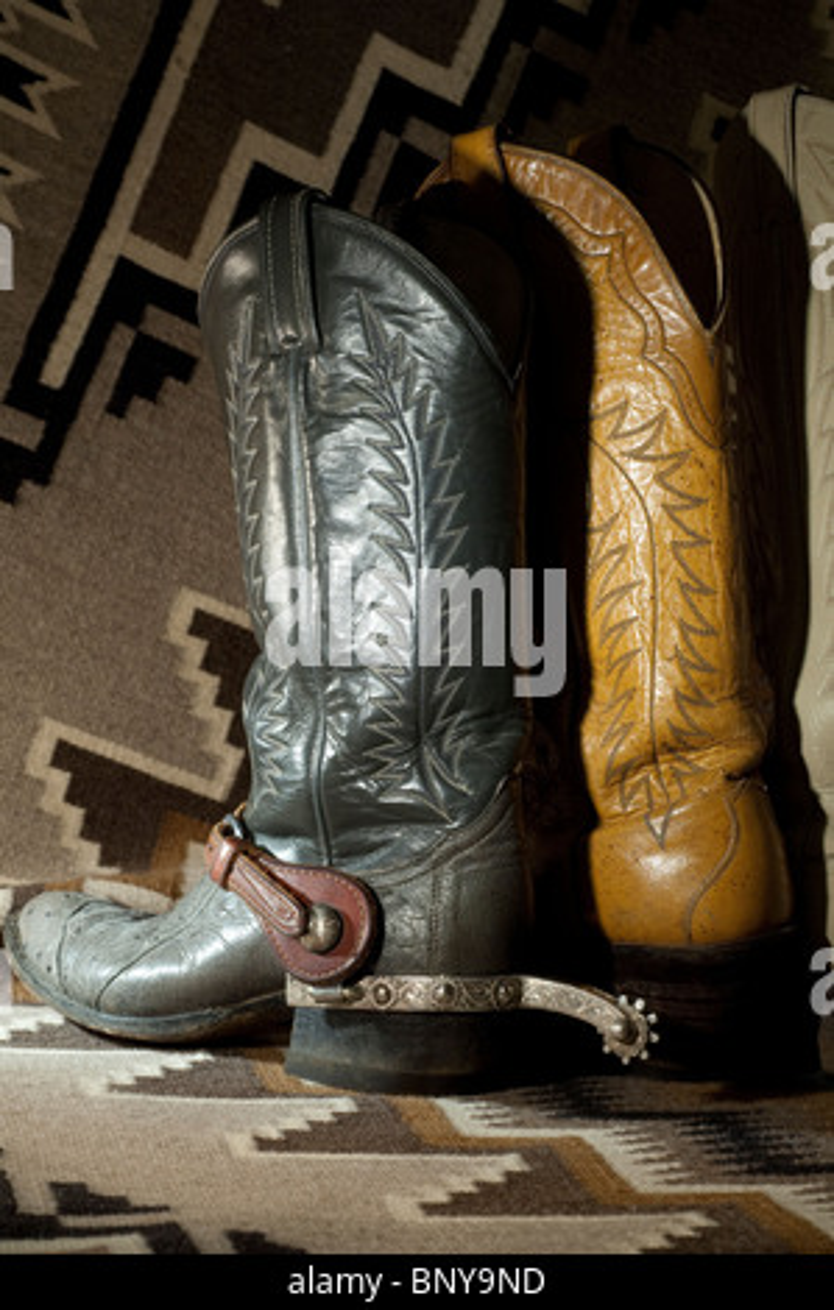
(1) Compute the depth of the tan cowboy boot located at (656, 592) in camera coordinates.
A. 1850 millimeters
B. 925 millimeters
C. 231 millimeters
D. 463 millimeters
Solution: B
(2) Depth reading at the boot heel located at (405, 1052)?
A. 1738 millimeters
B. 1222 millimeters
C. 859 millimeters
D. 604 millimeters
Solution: C
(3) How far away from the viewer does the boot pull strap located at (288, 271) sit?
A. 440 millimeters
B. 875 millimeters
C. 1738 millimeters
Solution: B
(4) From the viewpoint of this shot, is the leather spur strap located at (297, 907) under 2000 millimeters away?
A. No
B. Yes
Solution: B
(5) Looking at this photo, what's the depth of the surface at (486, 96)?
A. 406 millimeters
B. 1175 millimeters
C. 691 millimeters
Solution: B
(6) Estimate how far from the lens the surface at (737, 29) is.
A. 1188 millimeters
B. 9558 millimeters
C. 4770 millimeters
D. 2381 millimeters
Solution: A
